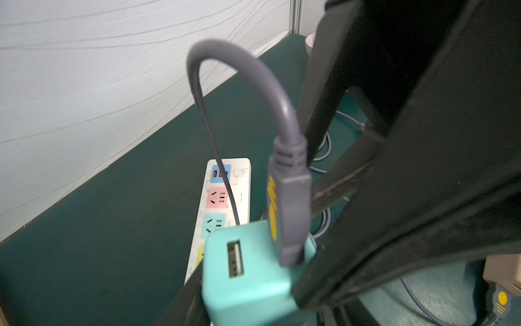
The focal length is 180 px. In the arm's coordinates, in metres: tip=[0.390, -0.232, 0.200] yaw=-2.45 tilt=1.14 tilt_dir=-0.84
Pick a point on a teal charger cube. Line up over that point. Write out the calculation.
Teal charger cube: at (254, 282)
Spot straight below the gripper: (257, 260)
Offset right in the image ≈ 0.002 m
Offset up in the image ≈ -0.013 m
Image right, in the arm's axes = (cos(yaw), sin(yaw)) = (cos(-2.45), sin(-2.45)) = (-0.770, -0.638)
Image up, in the arm's axes = (-sin(yaw), cos(yaw)) = (0.638, -0.770)
Move = offset right × image right + offset up × image up = 0.002 × (-0.770, -0.638) + (-0.013) × (0.638, -0.770) = (-0.010, 0.009) m
New position = tip + move = (0.390, -0.232) + (-0.010, 0.009) = (0.380, -0.223) m
Length of the move = √((-0.010)² + 0.009²) = 0.013 m
Already lined up (within 0.02 m)? 0.013 < 0.02, so yes
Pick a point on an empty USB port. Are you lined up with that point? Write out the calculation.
Empty USB port: at (235, 258)
Spot straight below the gripper: (257, 260)
Offset right in the image ≈ -0.005 m
Offset up in the image ≈ -0.006 m
Image right, in the arm's axes = (cos(yaw), sin(yaw)) = (cos(-2.45), sin(-2.45)) = (-0.770, -0.638)
Image up, in the arm's axes = (-sin(yaw), cos(yaw)) = (0.638, -0.770)
Move = offset right × image right + offset up × image up = -0.005 × (-0.770, -0.638) + (-0.006) × (0.638, -0.770) = (0.000, 0.008) m
New position = tip + move = (0.390, -0.232) + (0.000, 0.008) = (0.390, -0.224) m
Length of the move = √(0.000² + 0.008²) = 0.008 m
Lined up (within 0.02 m)? 0.008 < 0.02, so yes
